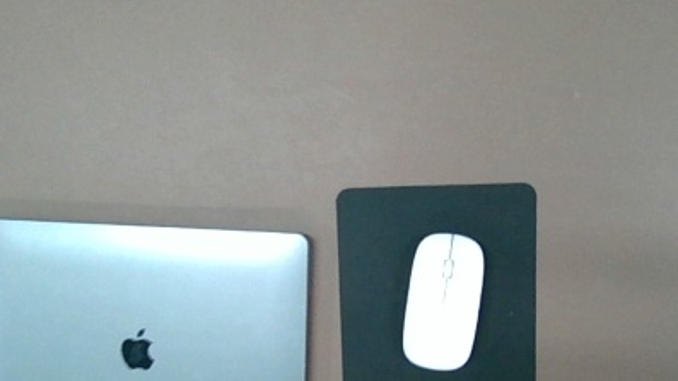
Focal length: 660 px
Q1. need width of the white mouse seen at (446, 270)
Report lengths in cm.
A1. 5.6 cm

Q2. Guess how far the white mouse seen at (446, 270) is from the lens. Report lengths in cm.
A2. 52.8 cm

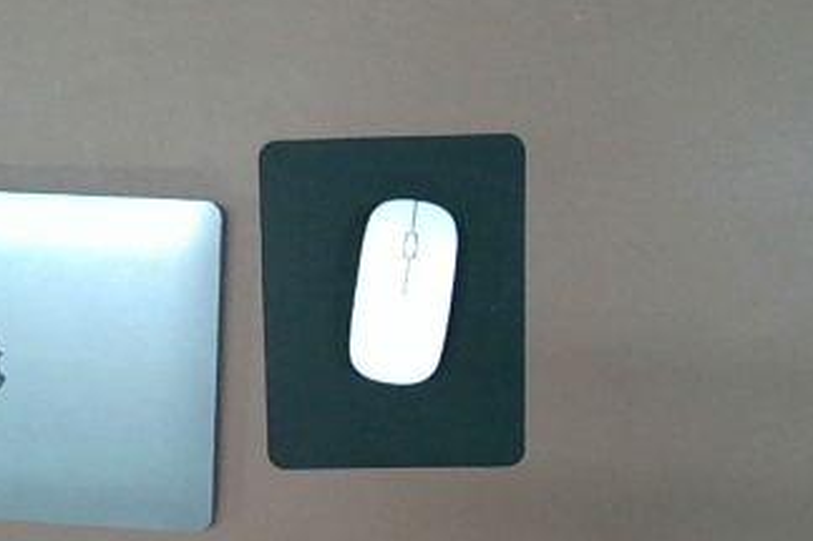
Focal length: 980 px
Q3. Guess how far the white mouse seen at (406, 252) is from the lens. Report lengths in cm.
A3. 58.6 cm

